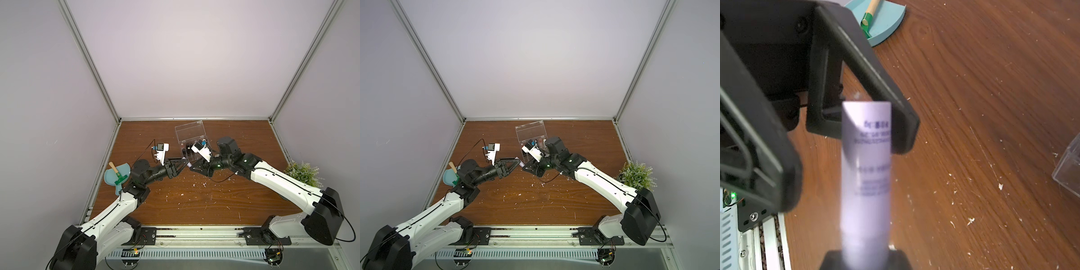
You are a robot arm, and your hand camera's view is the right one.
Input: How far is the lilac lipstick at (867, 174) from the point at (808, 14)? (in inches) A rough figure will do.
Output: Around 3 inches.
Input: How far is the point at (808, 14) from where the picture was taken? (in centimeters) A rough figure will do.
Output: About 12 centimeters.
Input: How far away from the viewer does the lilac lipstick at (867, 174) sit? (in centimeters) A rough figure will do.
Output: Approximately 9 centimeters.
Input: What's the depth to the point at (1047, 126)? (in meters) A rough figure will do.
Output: Depth: 0.35 meters.
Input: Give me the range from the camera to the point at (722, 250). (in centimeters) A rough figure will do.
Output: Approximately 37 centimeters.
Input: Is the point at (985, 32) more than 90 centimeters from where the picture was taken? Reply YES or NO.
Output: NO
